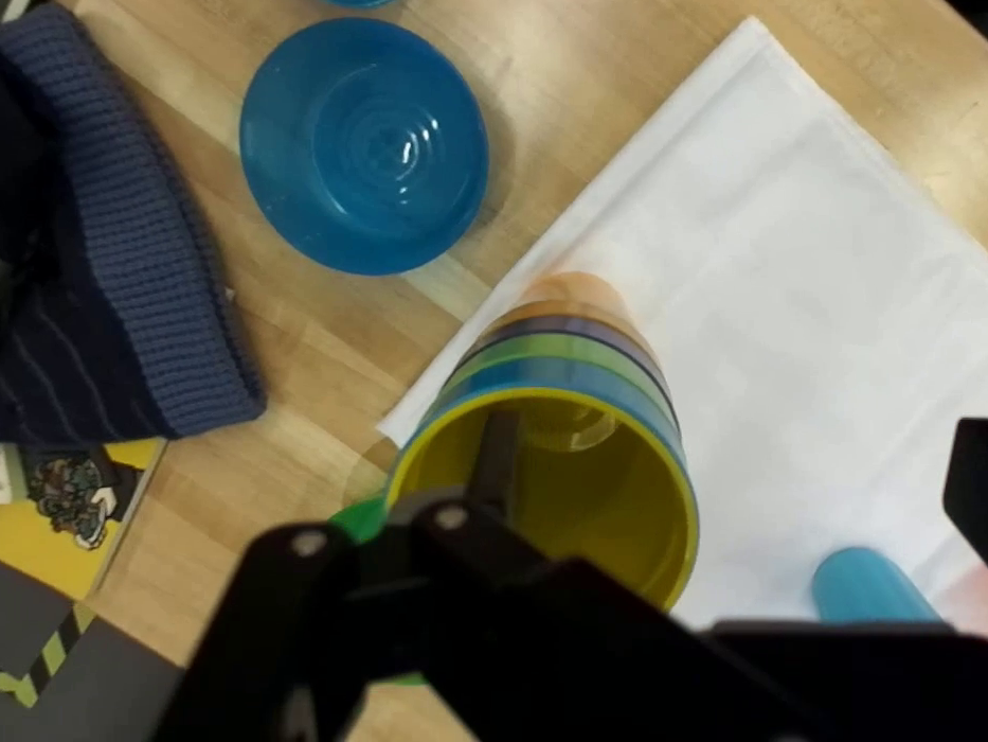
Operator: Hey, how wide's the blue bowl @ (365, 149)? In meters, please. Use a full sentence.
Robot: In reality, the blue bowl @ (365, 149) is 0.122 m wide.
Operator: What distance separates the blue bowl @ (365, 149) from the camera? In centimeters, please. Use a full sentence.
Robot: Looking through the camera, the blue bowl @ (365, 149) is about 41.8 cm away.
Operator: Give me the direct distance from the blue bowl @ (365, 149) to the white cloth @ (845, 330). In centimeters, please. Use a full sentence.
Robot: The white cloth @ (845, 330) lies at a distance from the blue bowl @ (365, 149) of about 28.3 cm.
